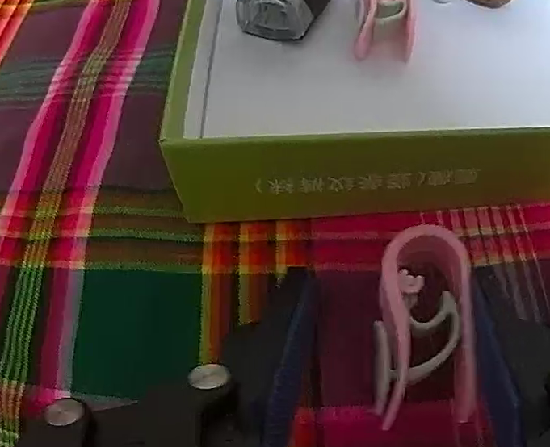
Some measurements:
From where the picture was taken, pixel (37, 361) is about 0.127 m away.
The range from the camera to pixel (275, 182) is 0.125 m.
Pixel (220, 282) has a depth from the camera of 0.135 m.
Comparing pixel (95, 318) and pixel (483, 296), the smaller distance from the camera belongs to pixel (483, 296).
The picture puts pixel (177, 97) at a depth of 0.127 m.
The camera sees pixel (181, 302) at a depth of 0.133 m.
